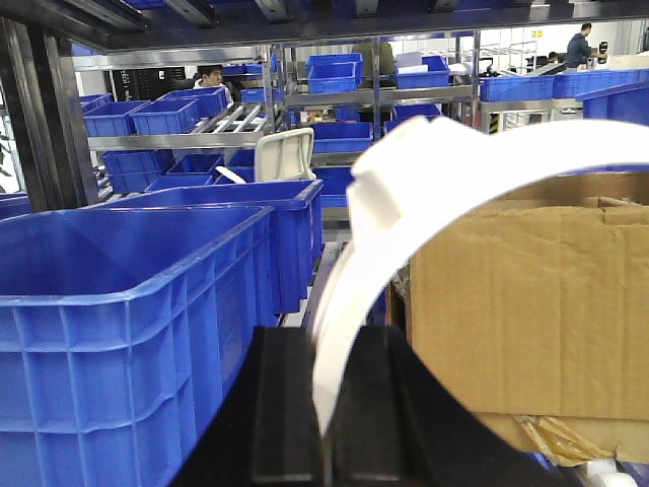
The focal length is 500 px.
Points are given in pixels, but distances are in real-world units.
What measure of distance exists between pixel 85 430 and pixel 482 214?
289 millimetres

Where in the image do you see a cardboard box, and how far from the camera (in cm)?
(527, 305), 36.6 cm

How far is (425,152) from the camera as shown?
104mm

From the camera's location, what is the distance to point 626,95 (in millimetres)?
871

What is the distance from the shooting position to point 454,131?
0.351 ft

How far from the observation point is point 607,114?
0.914 meters

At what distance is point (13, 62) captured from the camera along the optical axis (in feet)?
2.717

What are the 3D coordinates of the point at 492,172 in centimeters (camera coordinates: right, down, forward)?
(3.1, -1.1, 9.6)

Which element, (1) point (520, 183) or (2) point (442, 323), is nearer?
(1) point (520, 183)

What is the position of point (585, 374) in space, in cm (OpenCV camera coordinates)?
(18.5, 10.5, 36.5)

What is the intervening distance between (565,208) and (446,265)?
9.0 centimetres

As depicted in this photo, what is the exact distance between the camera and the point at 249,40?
37.85 inches

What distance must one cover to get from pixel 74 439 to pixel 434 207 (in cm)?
28.8

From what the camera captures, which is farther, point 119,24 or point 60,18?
point 119,24

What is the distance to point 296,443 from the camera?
7.9 centimetres

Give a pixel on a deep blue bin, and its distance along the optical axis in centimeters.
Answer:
(123, 305), 27.4 centimeters

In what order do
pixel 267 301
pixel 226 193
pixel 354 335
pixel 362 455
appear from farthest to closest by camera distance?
pixel 226 193
pixel 267 301
pixel 354 335
pixel 362 455

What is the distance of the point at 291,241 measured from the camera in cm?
69.9

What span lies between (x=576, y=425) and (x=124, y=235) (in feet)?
1.855
